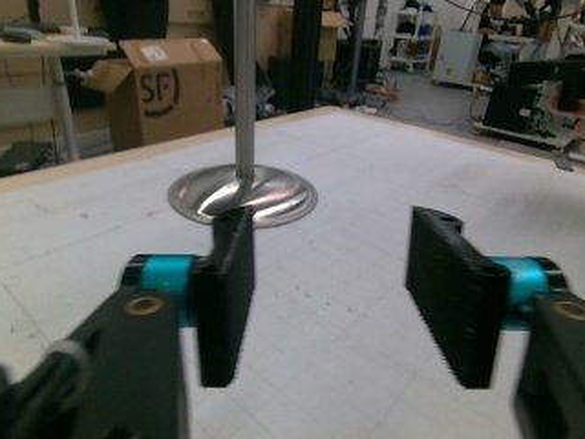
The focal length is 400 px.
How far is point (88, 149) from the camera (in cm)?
227.1
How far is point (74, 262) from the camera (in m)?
0.284
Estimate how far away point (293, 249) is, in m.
0.322
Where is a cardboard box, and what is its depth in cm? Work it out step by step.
Location: (161, 86)
Edge pixels: (106, 99), (222, 74)
Size in pixels = sqrt((222 - 106)^2 + (99 - 74)^2) = 119 px
True size: about 58.5 cm
Distance = focal length * true size / size in pixels = 400 * 58.5 / 119 = 196.6 cm
